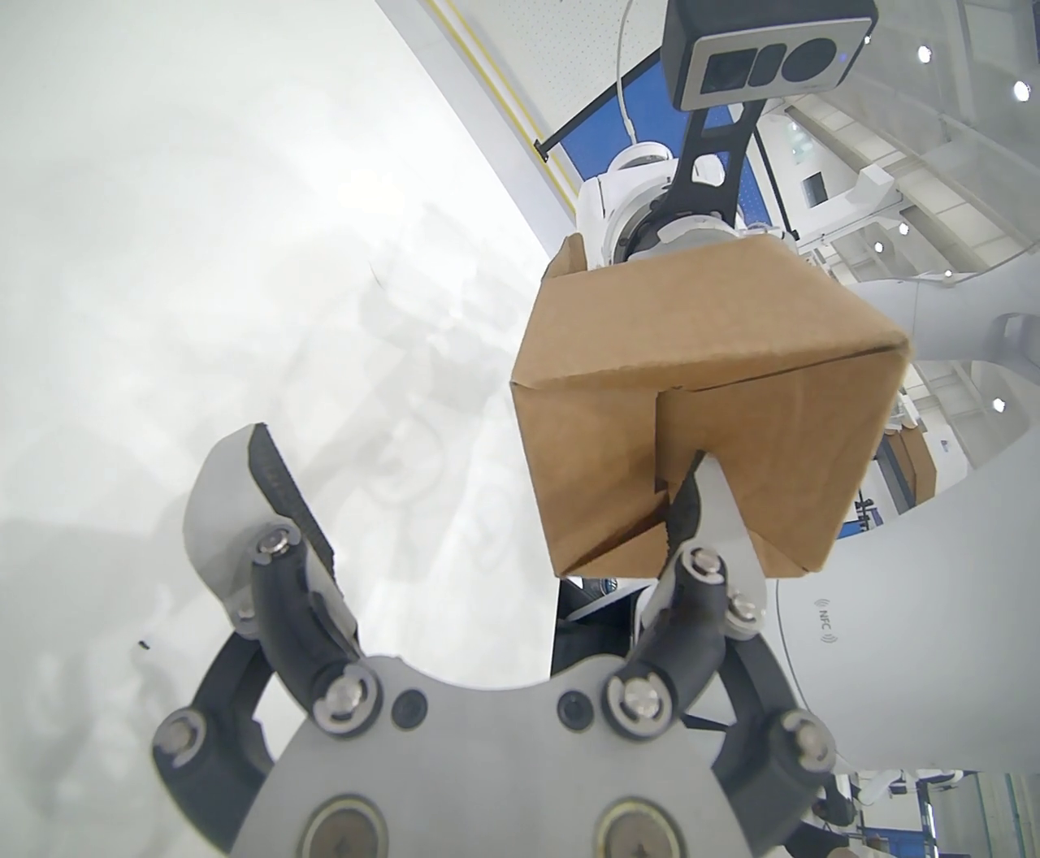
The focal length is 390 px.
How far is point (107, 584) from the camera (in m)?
0.139
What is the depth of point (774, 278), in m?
0.097
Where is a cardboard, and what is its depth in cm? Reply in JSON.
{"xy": [731, 349], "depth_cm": 7.9}
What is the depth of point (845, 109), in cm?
417.6
